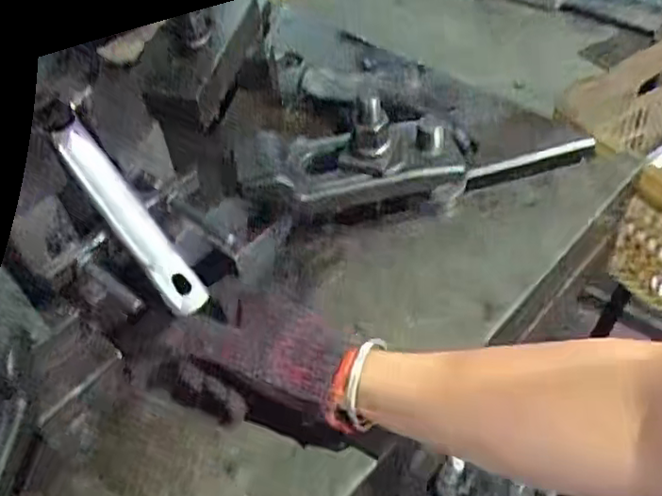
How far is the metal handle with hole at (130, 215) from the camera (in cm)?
46.7
